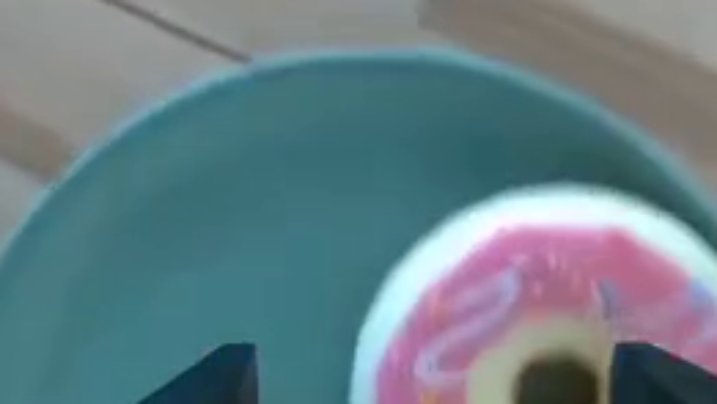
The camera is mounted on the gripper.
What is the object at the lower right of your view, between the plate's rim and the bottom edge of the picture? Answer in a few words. A pink-frosted toy-like donut
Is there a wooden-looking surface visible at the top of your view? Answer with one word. Yes
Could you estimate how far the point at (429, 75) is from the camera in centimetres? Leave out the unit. 18.3
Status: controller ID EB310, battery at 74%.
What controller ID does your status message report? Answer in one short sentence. The controller ID is EB310.
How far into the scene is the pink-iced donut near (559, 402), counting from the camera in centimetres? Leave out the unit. 18.4
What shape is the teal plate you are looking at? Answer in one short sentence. The teal plate is round.
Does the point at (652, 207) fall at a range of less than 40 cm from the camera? yep
